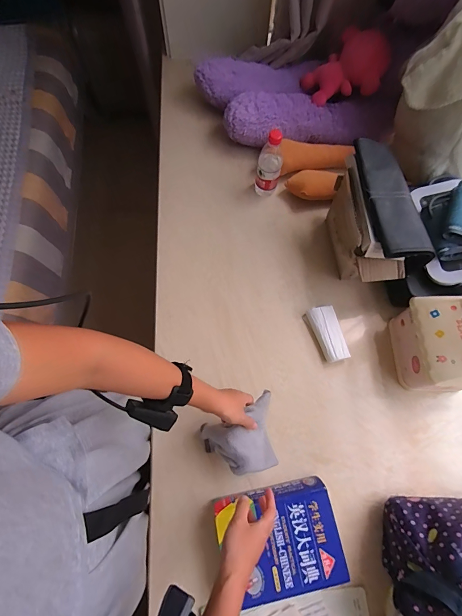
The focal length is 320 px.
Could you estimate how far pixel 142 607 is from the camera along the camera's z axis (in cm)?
52.1

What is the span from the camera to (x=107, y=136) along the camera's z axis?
6.110ft

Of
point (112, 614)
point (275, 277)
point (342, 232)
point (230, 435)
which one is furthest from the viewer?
point (275, 277)

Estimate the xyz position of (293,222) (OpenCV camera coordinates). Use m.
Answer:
(0.169, -0.234, 0.862)

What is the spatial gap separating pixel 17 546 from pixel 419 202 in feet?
2.982

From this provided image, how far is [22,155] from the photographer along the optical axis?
3.716 ft

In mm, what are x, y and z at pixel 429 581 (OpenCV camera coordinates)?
(296, 406, 471)

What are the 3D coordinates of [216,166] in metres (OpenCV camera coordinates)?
(-0.042, -0.413, 0.924)

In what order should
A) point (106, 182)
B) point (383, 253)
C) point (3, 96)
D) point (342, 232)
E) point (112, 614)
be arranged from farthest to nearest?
1. point (106, 182)
2. point (3, 96)
3. point (342, 232)
4. point (383, 253)
5. point (112, 614)

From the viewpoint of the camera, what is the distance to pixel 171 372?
1.339ft

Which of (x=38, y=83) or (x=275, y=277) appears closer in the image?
(x=275, y=277)

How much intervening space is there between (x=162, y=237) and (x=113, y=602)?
2.237ft

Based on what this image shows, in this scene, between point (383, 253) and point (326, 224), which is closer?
point (383, 253)

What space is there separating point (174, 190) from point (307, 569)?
886mm

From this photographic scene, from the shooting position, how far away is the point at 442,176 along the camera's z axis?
80.8cm

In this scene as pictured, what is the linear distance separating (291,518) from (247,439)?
161 mm

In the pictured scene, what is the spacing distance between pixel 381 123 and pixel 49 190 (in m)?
1.171

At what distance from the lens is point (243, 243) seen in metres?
0.832

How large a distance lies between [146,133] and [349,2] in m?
1.307

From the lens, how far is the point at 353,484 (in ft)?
2.115

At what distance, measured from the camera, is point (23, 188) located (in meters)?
1.087

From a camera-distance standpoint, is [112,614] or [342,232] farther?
[342,232]

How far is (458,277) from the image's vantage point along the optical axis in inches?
26.78
